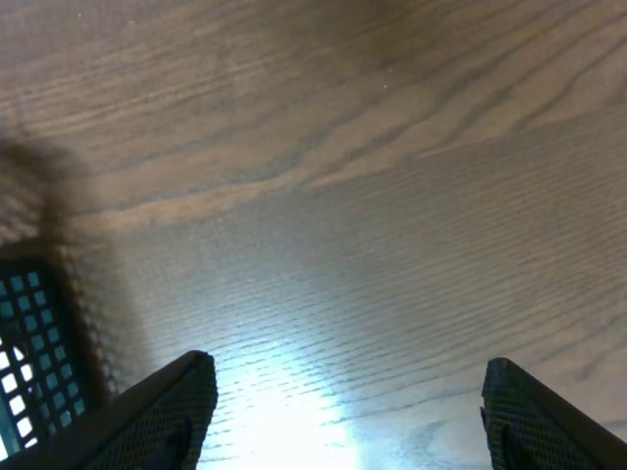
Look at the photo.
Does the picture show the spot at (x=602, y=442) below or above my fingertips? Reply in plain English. The spot at (x=602, y=442) appears below the fingertips in the picture.
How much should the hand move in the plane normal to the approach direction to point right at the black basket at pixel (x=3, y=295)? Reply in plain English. Aligning the claw with the black basket at pixel (x=3, y=295) in the tool frame takes 18.9 centimetres left and 5.5 centimetres down.
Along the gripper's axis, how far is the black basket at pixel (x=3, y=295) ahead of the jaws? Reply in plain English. Counting only the direction the gripper points, the black basket at pixel (x=3, y=295) is ahead of the jaw tips by 12.2 centimetres.
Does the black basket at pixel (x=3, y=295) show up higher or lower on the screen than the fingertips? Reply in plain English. The black basket at pixel (x=3, y=295) is higher in the camera image.
